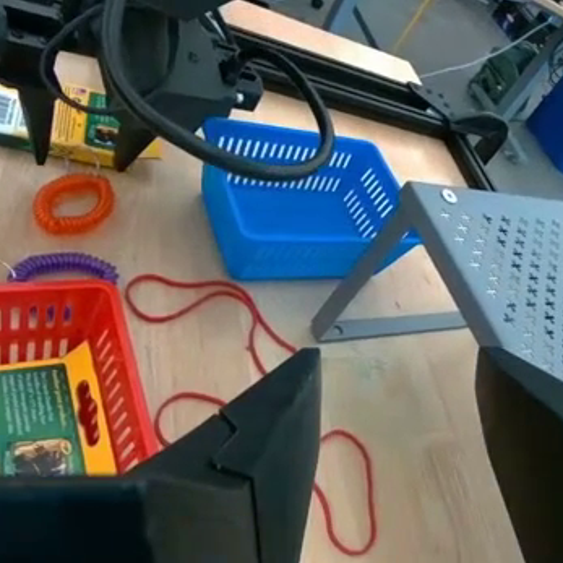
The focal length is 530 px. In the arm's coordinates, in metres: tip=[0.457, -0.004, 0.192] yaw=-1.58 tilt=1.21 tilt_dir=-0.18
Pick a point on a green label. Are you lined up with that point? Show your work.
Green label: at (28, 391)
Spot straight below the gripper: below the image
Gap right in the image ≈ -0.098 m
Gap up in the image ≈ 0.071 m
Image right, in the arm's axes = (cos(yaw), sin(yaw)) = (cos(-1.58), sin(-1.58)) = (-0.009, -1.000)
Image up, in the arm's axes = (-sin(yaw), cos(yaw)) = (1.000, -0.009)
Move = gap right × image right + gap up × image up = -0.098 × (-0.009, -1.000) + 0.071 × (1.000, -0.009) = (0.072, 0.097) m
Target = tip + move = (0.457, -0.004) + (0.072, 0.097) = (0.529, 0.093) m
Distance to move = √(0.072² + 0.097²) = 0.121 m
Lined up (within 0.02 m)? 0.121 ≥ 0.02, so no
